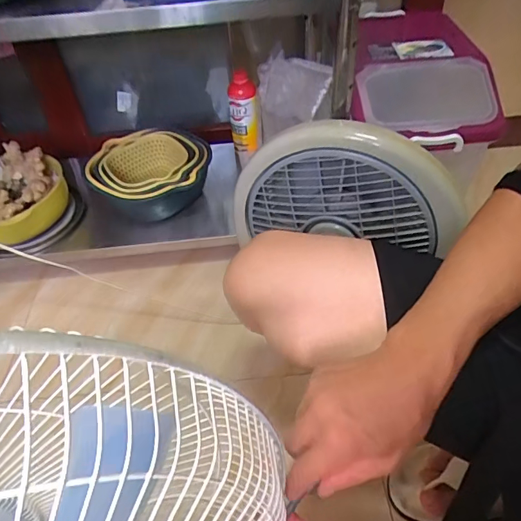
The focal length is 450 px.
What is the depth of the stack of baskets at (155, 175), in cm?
93.3
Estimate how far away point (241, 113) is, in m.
0.986
